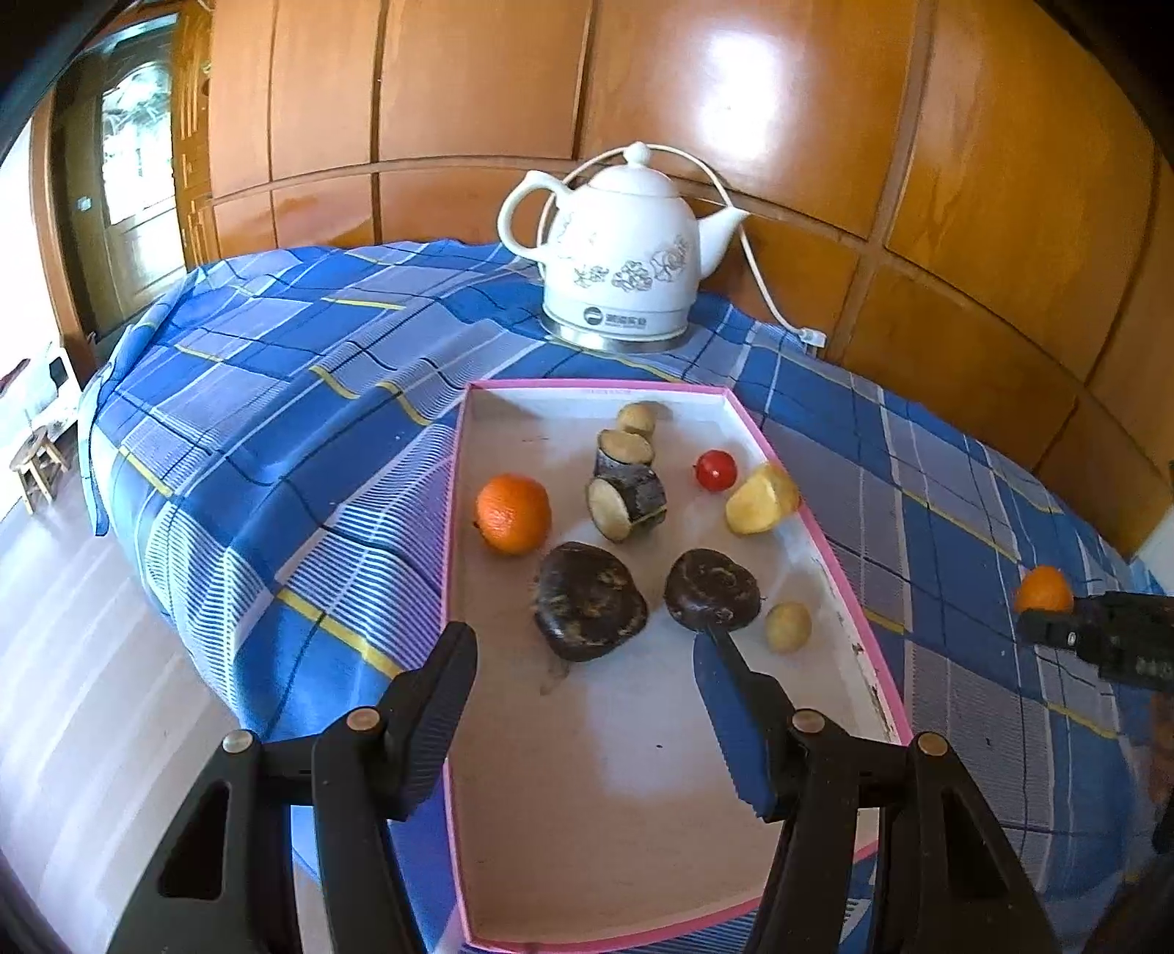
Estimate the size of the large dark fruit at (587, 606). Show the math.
True size ~ 4.9 cm
Opposite edges: (556, 547), (611, 650)
Size in the image = sqrt((611 - 556)**2 + (650 - 547)**2) = 117 px
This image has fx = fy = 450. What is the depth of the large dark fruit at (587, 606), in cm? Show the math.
Depth = focal length * true size / size in the image = 450 * 4.9 / 117 = 18.8 cm
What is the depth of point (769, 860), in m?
0.13
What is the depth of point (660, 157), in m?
0.42
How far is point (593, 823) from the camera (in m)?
0.14
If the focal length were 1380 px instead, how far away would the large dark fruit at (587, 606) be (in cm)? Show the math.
Depth = focal length * true size / size in the image = 1380 * 4.9 / 117 = 57.8 cm
